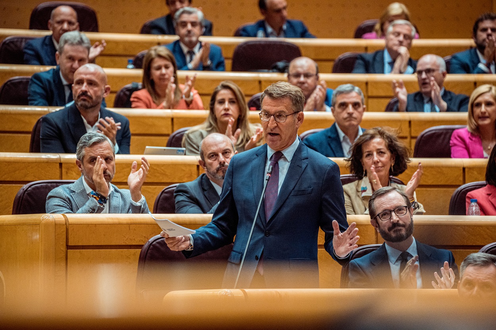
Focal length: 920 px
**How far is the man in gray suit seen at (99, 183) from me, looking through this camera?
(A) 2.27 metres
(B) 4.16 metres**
B

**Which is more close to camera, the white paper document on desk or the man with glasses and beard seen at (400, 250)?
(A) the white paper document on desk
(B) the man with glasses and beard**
A

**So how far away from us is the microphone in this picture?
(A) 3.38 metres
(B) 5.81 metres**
A

